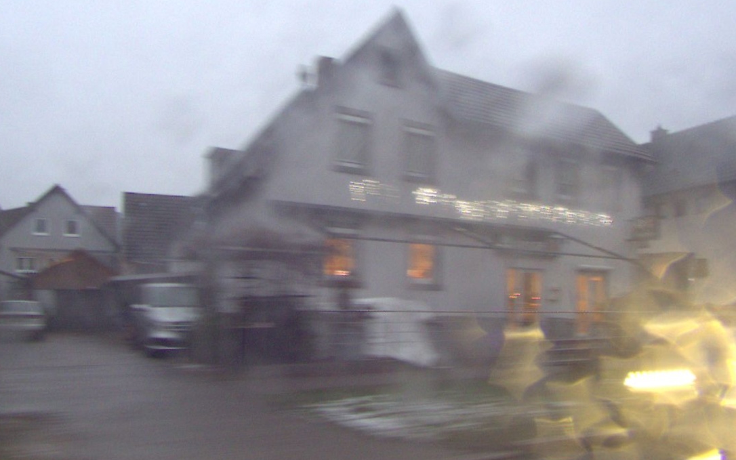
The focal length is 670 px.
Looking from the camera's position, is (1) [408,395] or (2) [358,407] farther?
(1) [408,395]

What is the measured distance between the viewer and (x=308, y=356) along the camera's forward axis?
12890mm

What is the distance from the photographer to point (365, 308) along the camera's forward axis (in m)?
14.3

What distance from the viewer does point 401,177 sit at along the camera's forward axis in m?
18.7

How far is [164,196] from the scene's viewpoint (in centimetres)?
4694

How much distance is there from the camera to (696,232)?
33213 mm

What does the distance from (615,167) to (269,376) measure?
56.3 ft

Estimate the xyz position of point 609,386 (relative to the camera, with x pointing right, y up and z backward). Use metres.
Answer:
(3.68, -2.31, -10.40)

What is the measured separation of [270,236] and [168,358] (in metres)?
3.52

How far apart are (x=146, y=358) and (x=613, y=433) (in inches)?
375

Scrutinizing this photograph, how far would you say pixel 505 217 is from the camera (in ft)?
69.1

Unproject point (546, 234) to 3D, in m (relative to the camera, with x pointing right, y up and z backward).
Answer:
(5.61, -0.16, -21.79)

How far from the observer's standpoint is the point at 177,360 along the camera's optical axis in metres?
13.2

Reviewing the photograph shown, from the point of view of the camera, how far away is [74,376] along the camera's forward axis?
35.5 ft

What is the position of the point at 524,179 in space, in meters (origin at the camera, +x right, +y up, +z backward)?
(4.91, 1.48, -21.81)

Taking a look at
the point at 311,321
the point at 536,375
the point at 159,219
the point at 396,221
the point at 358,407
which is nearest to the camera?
the point at 358,407

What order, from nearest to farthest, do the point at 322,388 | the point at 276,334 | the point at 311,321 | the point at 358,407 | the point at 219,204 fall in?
the point at 358,407
the point at 322,388
the point at 276,334
the point at 311,321
the point at 219,204

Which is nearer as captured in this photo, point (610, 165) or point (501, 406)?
point (501, 406)

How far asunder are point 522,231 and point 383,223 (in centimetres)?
532

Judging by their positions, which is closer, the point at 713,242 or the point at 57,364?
the point at 57,364

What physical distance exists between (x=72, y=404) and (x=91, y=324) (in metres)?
23.6

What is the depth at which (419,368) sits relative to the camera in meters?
12.8

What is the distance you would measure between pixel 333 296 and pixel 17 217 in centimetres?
4135
